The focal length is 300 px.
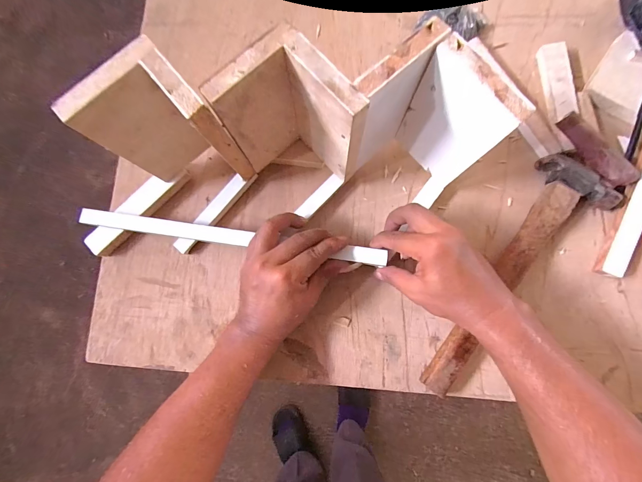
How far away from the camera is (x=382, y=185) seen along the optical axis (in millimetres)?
384

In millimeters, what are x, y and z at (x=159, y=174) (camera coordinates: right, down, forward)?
(-189, -78, 356)

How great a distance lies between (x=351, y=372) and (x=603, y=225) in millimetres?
346

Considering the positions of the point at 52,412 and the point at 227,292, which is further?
the point at 52,412

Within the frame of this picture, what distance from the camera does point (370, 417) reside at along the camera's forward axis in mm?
977

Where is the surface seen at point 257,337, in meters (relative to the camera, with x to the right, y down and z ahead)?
(-0.065, 0.099, 0.310)

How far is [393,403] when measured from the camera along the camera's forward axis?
0.996 m

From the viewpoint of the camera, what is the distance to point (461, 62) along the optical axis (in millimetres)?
228

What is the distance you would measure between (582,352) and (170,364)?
0.473 m

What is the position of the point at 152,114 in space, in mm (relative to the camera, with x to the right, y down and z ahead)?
(-157, -118, 283)

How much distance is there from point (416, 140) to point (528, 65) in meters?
0.201

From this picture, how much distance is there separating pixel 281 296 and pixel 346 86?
0.630 feet

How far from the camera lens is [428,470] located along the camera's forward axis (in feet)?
3.223

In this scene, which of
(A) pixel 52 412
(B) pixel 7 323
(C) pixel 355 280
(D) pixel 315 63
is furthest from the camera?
(A) pixel 52 412

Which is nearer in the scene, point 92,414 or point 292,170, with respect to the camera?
point 292,170

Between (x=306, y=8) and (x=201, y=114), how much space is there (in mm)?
298

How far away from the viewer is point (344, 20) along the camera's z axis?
1.362 ft

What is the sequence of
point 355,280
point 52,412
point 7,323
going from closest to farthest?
1. point 355,280
2. point 7,323
3. point 52,412

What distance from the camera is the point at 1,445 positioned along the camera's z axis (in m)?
0.960

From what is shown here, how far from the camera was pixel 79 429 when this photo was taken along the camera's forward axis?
107.5 centimetres

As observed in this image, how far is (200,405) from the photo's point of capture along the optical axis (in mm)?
280

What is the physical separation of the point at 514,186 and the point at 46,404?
57.88 inches
